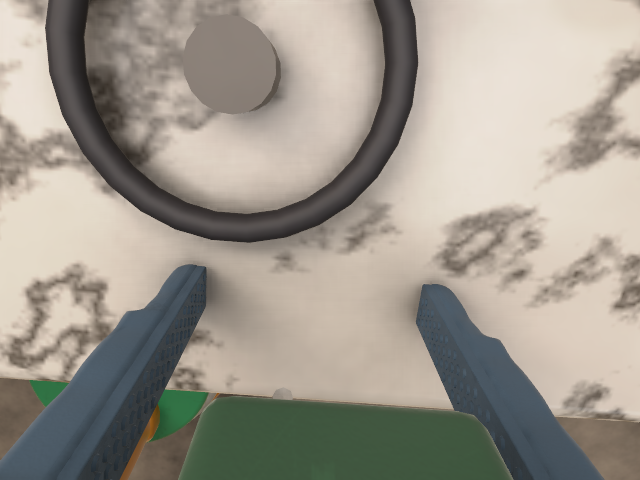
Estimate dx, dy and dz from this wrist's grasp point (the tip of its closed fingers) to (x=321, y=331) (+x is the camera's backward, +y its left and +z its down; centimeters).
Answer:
(-0.5, -0.3, 1.5)

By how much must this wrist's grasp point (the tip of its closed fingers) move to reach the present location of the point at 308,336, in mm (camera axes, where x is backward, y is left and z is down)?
(-6, 2, 17)

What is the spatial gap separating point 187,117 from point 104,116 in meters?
0.03

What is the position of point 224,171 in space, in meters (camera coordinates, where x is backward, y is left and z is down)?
(-0.153, 0.033, -0.024)

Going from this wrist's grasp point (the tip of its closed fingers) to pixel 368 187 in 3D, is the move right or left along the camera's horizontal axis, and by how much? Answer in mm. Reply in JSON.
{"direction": "right", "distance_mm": 19}

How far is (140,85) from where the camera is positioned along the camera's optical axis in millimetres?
144

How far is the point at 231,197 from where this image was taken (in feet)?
0.51

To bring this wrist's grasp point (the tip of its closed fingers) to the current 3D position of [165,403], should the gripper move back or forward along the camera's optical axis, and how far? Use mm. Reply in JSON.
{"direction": "forward", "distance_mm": 692}

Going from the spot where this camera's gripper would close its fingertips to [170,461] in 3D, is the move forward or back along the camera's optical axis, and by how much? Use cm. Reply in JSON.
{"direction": "forward", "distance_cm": 98.3}

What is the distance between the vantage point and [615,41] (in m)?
0.14

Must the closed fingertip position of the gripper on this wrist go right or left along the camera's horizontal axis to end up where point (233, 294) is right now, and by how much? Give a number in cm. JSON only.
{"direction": "left", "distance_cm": 3.0}

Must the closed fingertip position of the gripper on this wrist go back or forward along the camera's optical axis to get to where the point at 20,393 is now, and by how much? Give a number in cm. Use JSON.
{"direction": "forward", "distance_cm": 91.3}

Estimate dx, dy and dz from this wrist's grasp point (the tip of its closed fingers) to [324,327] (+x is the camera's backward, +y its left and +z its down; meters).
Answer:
(-0.004, -0.004, 0.013)

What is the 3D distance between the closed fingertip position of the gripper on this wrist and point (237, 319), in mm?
31

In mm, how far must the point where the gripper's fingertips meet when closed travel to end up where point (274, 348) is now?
28

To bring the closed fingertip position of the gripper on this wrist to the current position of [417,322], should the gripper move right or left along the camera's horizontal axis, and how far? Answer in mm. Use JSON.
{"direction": "right", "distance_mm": 39}

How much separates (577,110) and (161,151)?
141 mm

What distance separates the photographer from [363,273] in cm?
16.5

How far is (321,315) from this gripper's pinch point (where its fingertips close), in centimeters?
0.9

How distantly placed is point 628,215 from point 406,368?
3.92 inches
